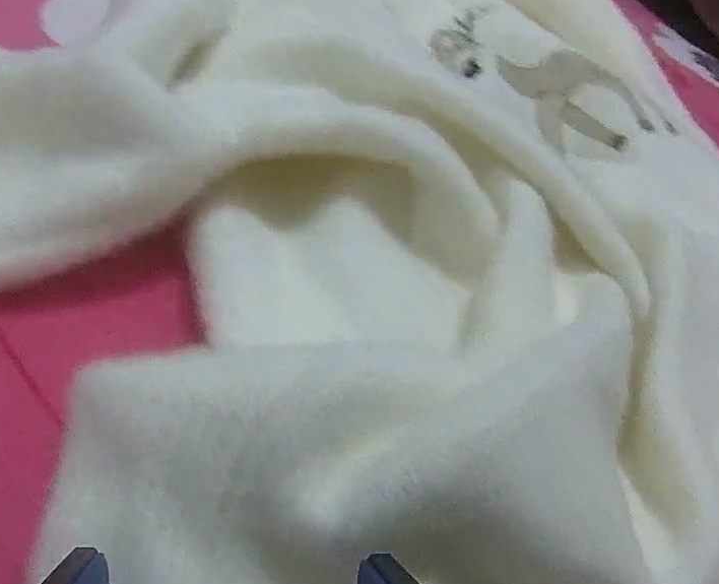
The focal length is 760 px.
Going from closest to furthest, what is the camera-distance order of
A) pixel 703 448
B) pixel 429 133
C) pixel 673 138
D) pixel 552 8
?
pixel 703 448 < pixel 429 133 < pixel 673 138 < pixel 552 8

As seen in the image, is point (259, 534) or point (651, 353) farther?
point (651, 353)

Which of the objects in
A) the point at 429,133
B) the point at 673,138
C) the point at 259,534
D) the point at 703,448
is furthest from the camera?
the point at 673,138

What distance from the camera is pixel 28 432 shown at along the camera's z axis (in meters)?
0.184

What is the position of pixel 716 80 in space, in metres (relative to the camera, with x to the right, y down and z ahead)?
(0.378, -0.227, 0.718)

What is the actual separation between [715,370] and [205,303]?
170 millimetres

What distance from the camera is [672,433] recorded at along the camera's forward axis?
0.208 metres

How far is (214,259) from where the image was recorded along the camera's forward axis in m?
0.226

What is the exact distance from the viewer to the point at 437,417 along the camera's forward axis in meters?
0.169

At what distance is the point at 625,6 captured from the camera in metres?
0.792

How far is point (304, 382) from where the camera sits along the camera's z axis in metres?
0.168

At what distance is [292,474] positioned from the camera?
16.3 centimetres

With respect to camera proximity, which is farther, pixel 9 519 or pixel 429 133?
pixel 429 133

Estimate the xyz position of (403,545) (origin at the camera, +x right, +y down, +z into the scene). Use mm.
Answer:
(10, 54, 158)

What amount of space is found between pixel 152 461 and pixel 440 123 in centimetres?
16.3

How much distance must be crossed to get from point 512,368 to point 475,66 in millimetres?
249

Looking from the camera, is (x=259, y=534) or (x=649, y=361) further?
(x=649, y=361)

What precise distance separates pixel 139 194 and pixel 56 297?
4.0cm

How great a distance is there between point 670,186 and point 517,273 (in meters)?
0.115

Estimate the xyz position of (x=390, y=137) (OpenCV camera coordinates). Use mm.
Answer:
(11, -51, 248)

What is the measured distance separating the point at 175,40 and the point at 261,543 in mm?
169

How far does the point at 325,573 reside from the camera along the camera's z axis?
0.519 ft

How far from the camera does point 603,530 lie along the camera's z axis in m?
0.168
